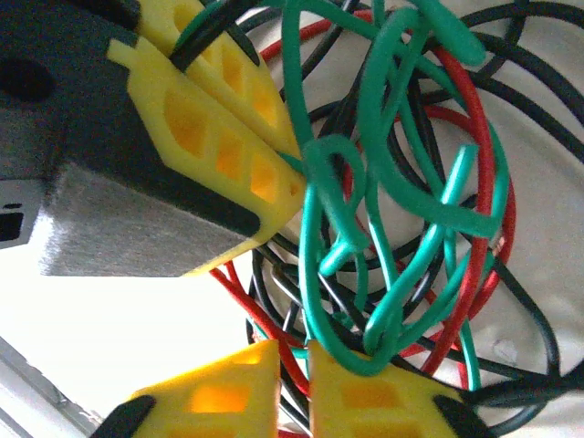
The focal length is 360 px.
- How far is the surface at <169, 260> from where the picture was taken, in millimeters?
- 79 millimeters
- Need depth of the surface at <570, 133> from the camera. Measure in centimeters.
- 9.1 centimeters
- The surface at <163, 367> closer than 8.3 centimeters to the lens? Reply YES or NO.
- NO
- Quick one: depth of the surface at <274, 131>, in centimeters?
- 8.7 centimeters
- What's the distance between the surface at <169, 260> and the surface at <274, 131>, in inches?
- 1.5 inches
